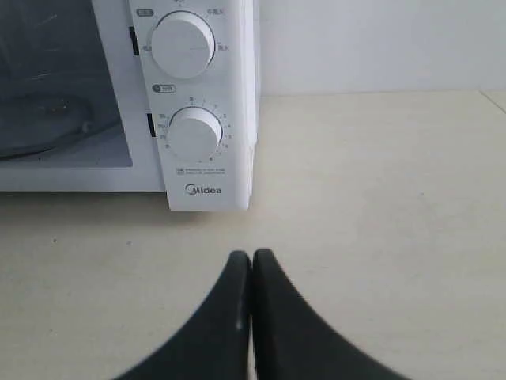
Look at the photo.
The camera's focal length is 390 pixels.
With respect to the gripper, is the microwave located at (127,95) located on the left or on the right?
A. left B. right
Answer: A
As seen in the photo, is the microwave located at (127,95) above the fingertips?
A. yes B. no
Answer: A
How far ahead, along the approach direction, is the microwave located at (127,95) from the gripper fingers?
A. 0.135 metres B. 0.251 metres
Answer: B
